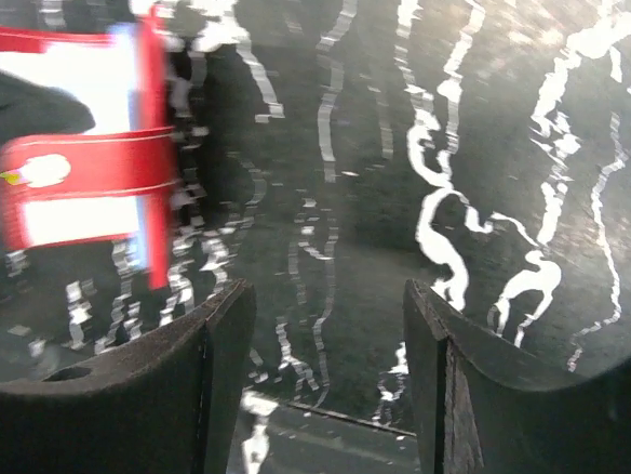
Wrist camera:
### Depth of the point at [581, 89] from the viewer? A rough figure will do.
18cm

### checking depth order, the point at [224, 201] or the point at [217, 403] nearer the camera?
the point at [217, 403]

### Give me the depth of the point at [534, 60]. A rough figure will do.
18cm

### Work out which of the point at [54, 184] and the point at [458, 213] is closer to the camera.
the point at [54, 184]

